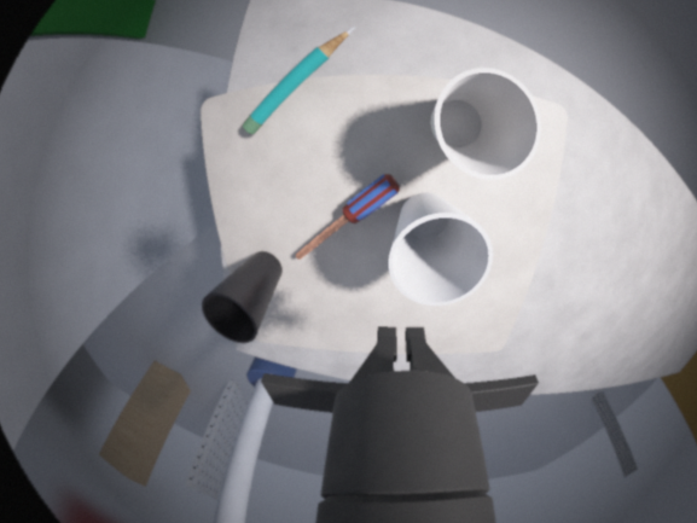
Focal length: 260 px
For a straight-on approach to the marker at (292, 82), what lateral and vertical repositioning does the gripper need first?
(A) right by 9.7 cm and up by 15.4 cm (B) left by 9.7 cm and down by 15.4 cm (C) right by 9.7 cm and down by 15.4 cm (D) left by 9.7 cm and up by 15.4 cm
D

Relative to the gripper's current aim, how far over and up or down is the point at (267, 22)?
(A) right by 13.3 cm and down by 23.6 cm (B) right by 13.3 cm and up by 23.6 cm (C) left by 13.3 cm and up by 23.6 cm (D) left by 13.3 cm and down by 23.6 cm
C

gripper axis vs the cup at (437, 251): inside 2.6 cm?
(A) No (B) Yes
A

